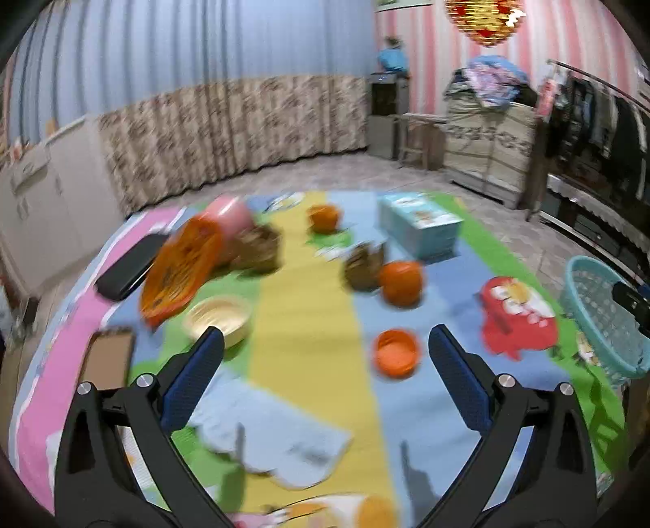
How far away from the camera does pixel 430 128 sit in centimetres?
214.5

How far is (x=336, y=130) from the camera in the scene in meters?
2.566

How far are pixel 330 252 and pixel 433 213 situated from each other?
146mm

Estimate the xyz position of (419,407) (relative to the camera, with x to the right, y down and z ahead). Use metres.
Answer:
(0.069, 0.108, 0.150)

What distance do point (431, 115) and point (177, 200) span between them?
255.1 cm

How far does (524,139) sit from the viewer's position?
124.9 cm

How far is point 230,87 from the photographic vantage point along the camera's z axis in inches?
67.54

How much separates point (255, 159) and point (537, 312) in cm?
248.0

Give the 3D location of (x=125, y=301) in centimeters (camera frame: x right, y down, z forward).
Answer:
(-24.8, 5.3, 23.5)

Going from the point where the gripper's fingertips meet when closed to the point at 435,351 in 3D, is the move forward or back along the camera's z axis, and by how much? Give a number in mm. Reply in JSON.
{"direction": "back", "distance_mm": 34}

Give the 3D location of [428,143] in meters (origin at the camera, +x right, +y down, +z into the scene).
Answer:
(1.071, -1.188, 2.254)

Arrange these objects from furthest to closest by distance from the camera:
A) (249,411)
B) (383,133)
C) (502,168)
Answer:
(383,133)
(502,168)
(249,411)

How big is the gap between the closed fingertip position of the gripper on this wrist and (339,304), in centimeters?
11.3

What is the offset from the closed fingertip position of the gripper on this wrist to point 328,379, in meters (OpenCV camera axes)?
(0.003, 0.058, 0.046)

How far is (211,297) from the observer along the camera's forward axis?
0.817 ft

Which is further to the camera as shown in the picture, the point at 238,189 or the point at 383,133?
the point at 383,133

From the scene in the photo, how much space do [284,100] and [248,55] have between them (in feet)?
2.033

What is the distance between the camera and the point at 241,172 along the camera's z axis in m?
2.326

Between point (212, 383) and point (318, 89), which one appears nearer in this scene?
point (212, 383)

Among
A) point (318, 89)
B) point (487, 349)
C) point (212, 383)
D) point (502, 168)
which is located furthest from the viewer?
point (318, 89)

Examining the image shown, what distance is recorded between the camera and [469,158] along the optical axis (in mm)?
1712

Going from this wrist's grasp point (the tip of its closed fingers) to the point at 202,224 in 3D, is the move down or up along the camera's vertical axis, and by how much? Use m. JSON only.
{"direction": "up", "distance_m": 0.073}

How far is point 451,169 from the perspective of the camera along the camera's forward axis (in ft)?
6.285

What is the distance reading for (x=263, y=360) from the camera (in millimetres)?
191

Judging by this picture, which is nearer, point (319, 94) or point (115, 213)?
point (115, 213)

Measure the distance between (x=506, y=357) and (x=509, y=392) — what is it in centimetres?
16.6

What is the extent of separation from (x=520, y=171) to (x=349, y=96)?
1.961 meters
